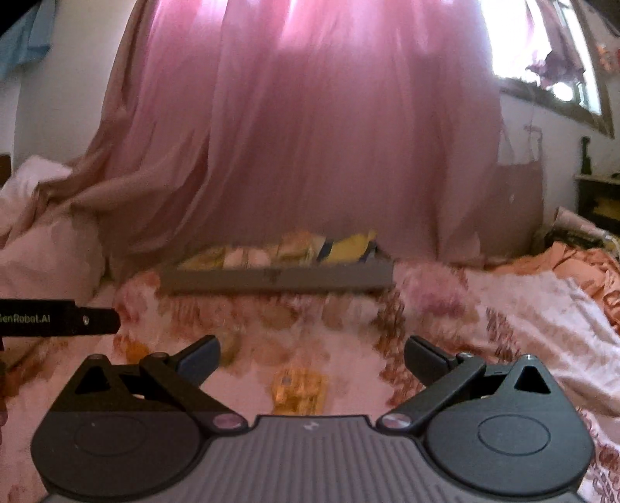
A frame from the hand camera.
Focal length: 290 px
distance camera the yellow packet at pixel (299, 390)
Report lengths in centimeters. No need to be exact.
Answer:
30cm
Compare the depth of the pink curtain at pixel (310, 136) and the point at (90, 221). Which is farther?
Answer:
The pink curtain at pixel (310, 136)
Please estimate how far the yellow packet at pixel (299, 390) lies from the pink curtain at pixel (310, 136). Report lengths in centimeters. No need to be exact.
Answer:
53cm
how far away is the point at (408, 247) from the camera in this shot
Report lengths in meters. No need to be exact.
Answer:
0.70m
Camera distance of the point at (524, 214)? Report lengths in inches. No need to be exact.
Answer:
28in
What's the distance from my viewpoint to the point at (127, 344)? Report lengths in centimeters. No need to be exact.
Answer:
36cm
